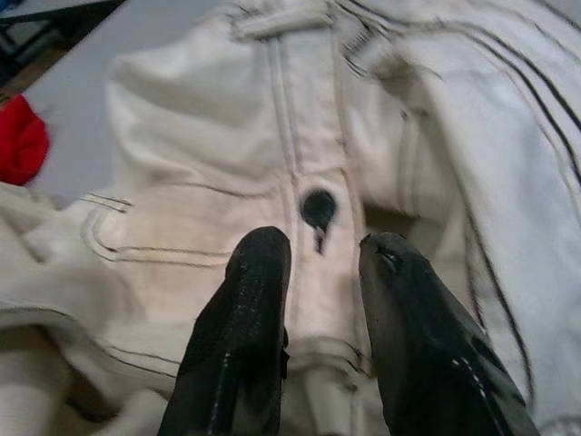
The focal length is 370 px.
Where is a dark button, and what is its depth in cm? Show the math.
Position in the image: (318, 207)
Edges: (300, 214), (331, 224)
Size in the image = sqrt((331 - 300)**2 + (224 - 214)**2) = 33 px
True size ~ 1.3 cm
Distance = focal length * true size / size in the image = 370 * 1.3 / 33 = 14.6 cm
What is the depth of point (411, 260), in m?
0.078
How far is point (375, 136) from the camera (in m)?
0.134
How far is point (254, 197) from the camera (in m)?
0.156
